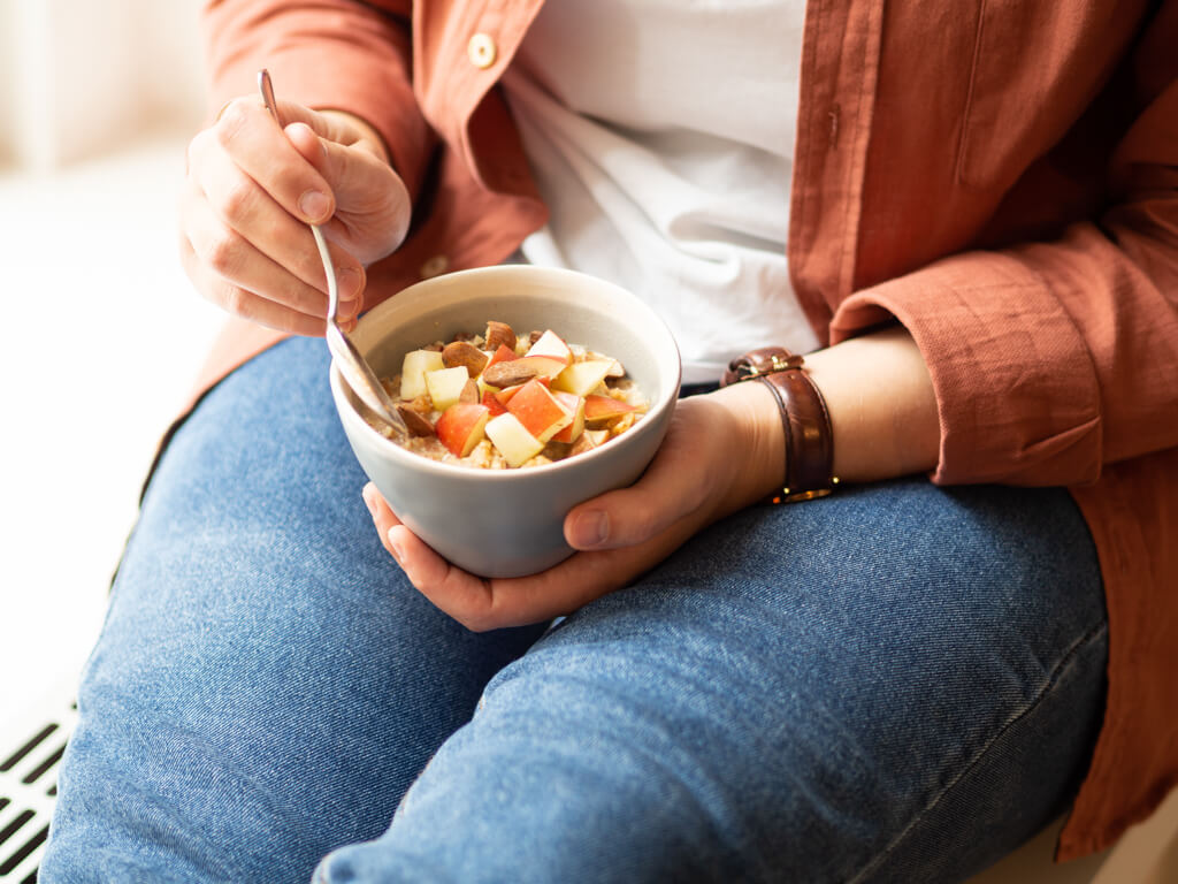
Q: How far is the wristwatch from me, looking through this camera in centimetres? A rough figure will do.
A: Around 61 cm.
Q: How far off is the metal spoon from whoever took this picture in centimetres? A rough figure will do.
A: Depth: 55 cm.
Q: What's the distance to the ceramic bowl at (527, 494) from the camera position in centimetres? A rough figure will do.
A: Roughly 51 cm from the viewpoint.
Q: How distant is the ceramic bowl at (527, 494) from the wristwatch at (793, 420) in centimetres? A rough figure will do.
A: It comes to 15 cm.
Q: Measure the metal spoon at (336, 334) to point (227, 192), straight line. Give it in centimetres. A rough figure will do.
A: I get 7 cm.
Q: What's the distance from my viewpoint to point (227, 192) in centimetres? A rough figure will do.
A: About 56 cm from the camera.
